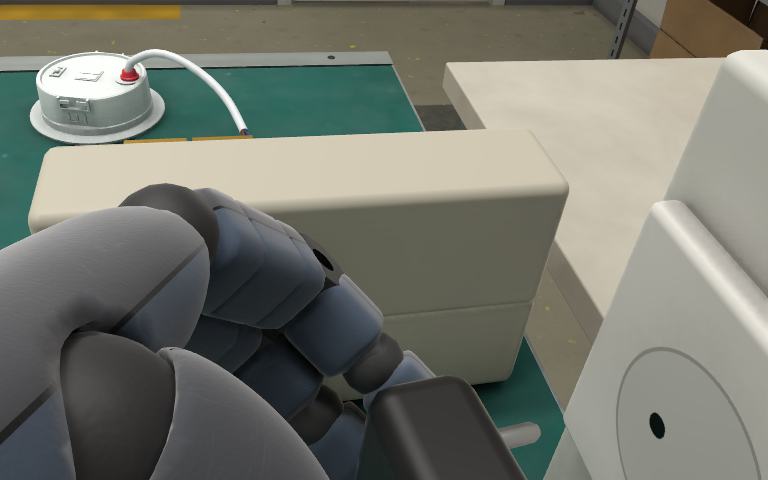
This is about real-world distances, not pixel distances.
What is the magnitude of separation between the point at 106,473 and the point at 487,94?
53.5 centimetres

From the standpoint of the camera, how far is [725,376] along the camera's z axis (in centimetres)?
13.8

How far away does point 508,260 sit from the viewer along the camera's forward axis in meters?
0.28

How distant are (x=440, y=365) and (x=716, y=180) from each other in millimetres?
182

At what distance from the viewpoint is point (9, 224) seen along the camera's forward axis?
0.40 m

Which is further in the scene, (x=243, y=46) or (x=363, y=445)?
(x=243, y=46)

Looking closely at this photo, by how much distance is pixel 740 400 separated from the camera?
0.440ft

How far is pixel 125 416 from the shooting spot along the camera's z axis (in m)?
0.07

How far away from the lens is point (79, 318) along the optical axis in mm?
73

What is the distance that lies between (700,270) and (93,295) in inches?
4.63

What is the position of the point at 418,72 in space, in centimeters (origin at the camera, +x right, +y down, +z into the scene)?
(11.2, -54.4, 225.4)

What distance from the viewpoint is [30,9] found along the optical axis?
2362 mm

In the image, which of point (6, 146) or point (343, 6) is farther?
point (343, 6)

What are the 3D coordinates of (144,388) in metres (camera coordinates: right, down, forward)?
(-0.024, 0.015, 0.070)

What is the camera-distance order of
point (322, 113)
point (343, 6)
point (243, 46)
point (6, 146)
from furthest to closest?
point (343, 6) → point (243, 46) → point (322, 113) → point (6, 146)

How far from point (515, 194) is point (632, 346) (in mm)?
97

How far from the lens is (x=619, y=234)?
43.9cm

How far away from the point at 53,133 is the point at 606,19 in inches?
104.96

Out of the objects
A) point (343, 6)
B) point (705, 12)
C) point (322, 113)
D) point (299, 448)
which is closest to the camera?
point (299, 448)

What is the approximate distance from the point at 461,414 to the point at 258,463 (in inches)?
2.74

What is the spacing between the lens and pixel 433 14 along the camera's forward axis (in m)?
2.64

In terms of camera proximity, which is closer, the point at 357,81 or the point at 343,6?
the point at 357,81

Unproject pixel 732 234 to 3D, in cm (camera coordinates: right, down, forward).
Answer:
(7.3, -0.1, 14.6)
